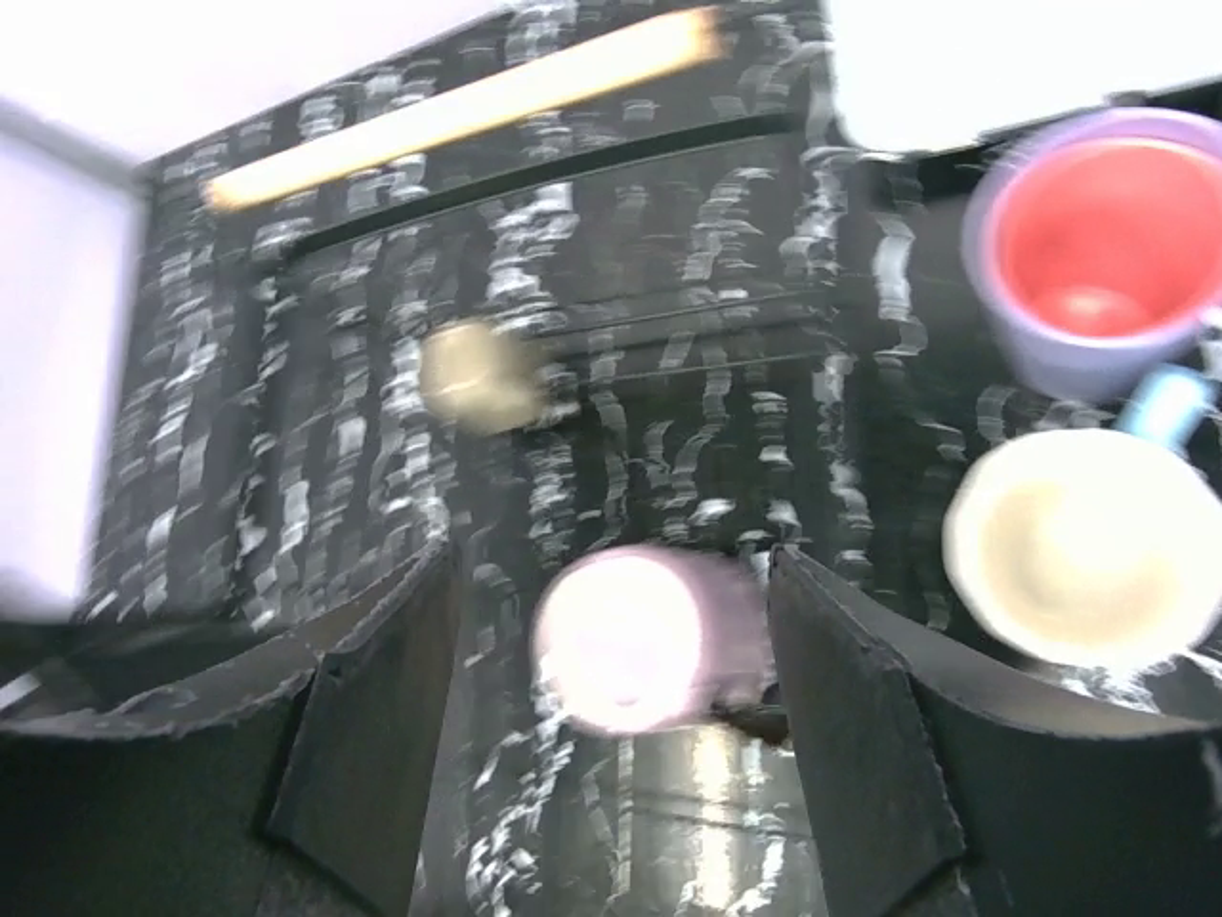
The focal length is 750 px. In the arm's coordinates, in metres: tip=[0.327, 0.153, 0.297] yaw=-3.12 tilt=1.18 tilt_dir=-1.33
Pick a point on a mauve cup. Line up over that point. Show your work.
Mauve cup: pixel (1093, 228)
Going straight down, the gripper lands at: (871, 623)
Offset right in the picture ≈ 0.117 m
Offset up in the picture ≈ 0.149 m
Picture right, in the arm's axes = (cos(yaw), sin(yaw)) = (cos(-3.12), sin(-3.12)) = (-1.000, -0.022)
Picture up, in the arm's axes = (-sin(yaw), cos(yaw)) = (0.022, -1.000)
Move = offset right · picture right + offset up · picture up = 0.117 · (-1.000, -0.022) + 0.149 · (0.022, -1.000) = (-0.114, -0.152) m
Goal = tip + move = (0.327, 0.153) + (-0.114, -0.152) = (0.213, 0.001) m
Length of the move = √((-0.114)² + (-0.152)²) = 0.190 m
Already lined up (within 0.02 m)? 0.190 ≥ 0.02, so no
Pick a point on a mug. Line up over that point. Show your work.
Mug: pixel (1079, 533)
Going straight down, the gripper lands at: (871, 623)
Offset right in the picture ≈ 0.099 m
Offset up in the picture ≈ 0.036 m
Picture right, in the arm's axes = (cos(yaw), sin(yaw)) = (cos(-3.12), sin(-3.12)) = (-1.000, -0.022)
Picture up, in the arm's axes = (-sin(yaw), cos(yaw)) = (0.022, -1.000)
Move = offset right · picture right + offset up · picture up = 0.099 · (-1.000, -0.022) + 0.036 · (0.022, -1.000) = (-0.098, -0.038) m
Goal = tip + move = (0.327, 0.153) + (-0.098, -0.038) = (0.229, 0.115) m
Length of the move = √((-0.098)² + (-0.038)²) = 0.105 m
Already lined up (within 0.02 m)? 0.105 ≥ 0.02, so no
